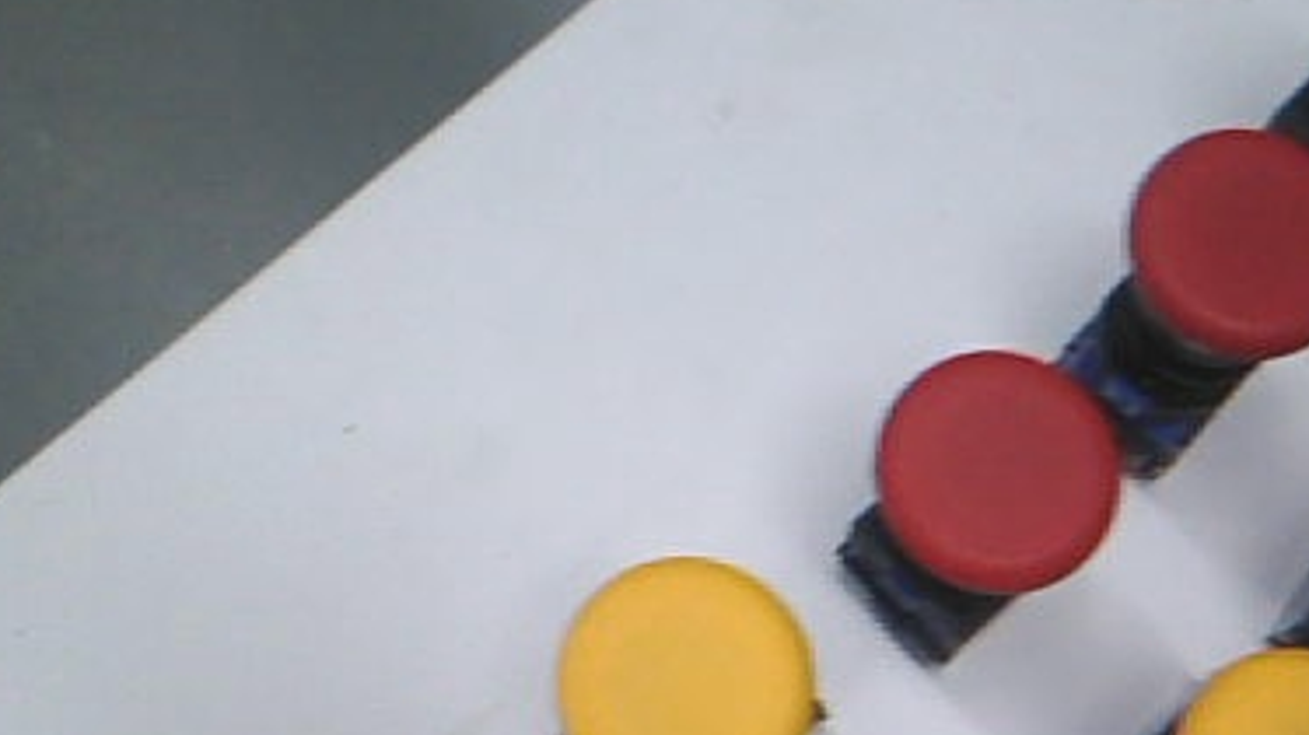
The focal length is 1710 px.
**What distance is there between the red button seen at x=999, y=456 and the yellow cap seen at x=687, y=680?**
distance from the red button seen at x=999, y=456 to the yellow cap seen at x=687, y=680 is roughly 58 mm

**Do you know how wide the red button seen at x=999, y=456 is?**
The real-world width of the red button seen at x=999, y=456 is close to 36 mm.

